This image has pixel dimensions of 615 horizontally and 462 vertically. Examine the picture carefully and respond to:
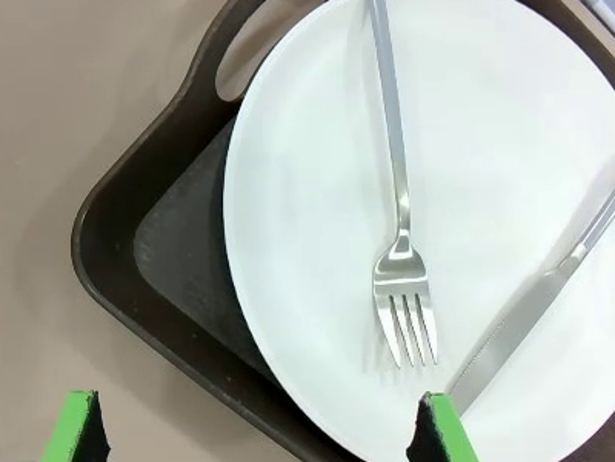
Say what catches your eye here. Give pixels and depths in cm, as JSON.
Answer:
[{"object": "fork", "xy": [395, 179], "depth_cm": 24.9}, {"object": "white plate", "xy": [474, 179], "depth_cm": 27.0}, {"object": "knife", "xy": [560, 274], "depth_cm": 26.8}]

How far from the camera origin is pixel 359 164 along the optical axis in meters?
0.252

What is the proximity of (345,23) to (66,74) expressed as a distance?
13.2cm

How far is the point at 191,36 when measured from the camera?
255 mm

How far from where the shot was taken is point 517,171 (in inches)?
10.91

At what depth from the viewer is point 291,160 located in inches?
9.41

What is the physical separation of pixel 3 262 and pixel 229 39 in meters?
0.140

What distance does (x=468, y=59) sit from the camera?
0.902 feet

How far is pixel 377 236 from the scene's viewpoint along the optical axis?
0.251 meters

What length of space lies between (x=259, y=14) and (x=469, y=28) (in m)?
0.110

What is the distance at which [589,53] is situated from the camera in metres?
0.299

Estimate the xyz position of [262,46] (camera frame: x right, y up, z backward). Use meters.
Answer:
(-0.022, 0.090, -0.263)

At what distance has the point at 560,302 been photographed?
27.1cm

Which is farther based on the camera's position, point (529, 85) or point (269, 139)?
point (529, 85)

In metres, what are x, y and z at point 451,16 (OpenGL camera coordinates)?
(0.076, 0.112, -0.270)

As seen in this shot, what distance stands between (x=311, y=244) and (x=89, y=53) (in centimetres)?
13.7

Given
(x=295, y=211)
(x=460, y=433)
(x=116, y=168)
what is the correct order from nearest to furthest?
(x=460, y=433)
(x=116, y=168)
(x=295, y=211)

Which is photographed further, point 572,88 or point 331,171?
point 572,88
